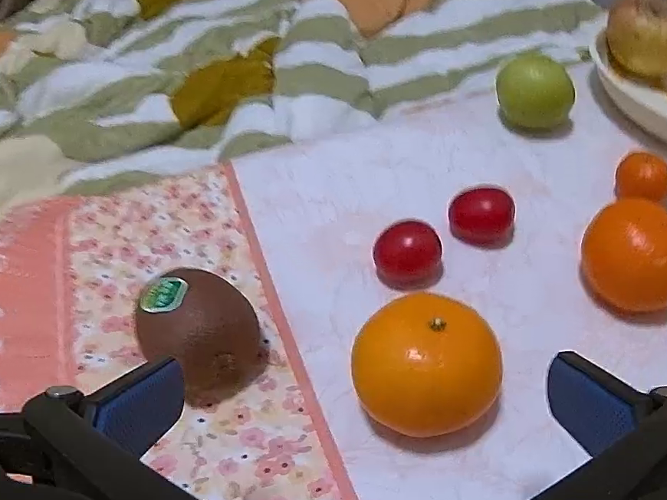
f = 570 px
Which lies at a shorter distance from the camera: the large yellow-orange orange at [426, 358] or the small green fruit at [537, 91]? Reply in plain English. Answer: Pretty sure it's the large yellow-orange orange.
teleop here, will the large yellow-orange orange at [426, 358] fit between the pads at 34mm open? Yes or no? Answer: No
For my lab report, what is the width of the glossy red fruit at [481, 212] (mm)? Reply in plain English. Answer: It measures about 35mm.
